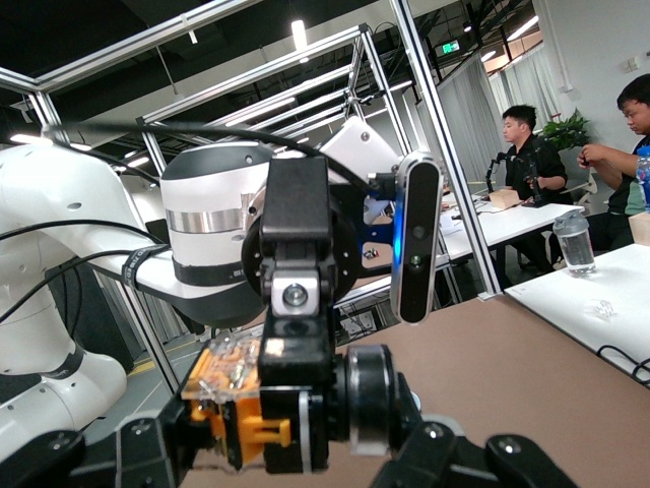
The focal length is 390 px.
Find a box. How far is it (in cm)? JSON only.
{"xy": [504, 198], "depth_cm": 257.9}
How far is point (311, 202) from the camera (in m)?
0.146
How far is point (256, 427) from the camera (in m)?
0.114
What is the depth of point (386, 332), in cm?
133.8
